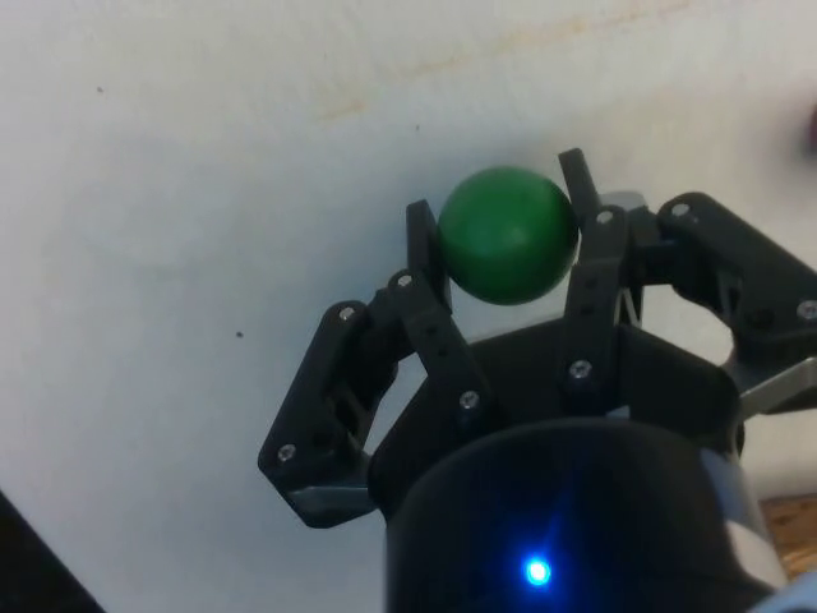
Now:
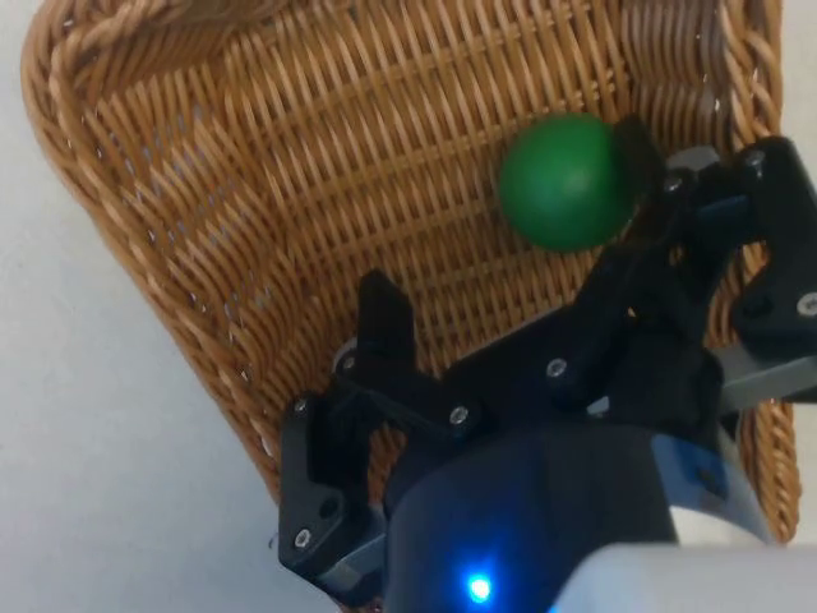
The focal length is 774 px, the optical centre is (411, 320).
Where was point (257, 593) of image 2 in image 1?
out of view
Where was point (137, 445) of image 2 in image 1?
out of view
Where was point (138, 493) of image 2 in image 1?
out of view
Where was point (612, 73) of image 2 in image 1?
out of view
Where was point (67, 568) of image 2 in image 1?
out of view
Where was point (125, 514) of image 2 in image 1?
out of view
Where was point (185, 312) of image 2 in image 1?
out of view
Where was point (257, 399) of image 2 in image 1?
out of view
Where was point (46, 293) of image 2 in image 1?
out of view
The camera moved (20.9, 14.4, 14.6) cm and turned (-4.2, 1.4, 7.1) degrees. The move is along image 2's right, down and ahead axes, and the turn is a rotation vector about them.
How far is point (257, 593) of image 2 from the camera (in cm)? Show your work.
Same point in image 1: out of view, so can't triangulate
Estimated depth ≈ 43.1 cm
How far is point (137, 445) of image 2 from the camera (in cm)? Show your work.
Same point in image 1: out of view, so can't triangulate
Estimated depth ≈ 36.0 cm
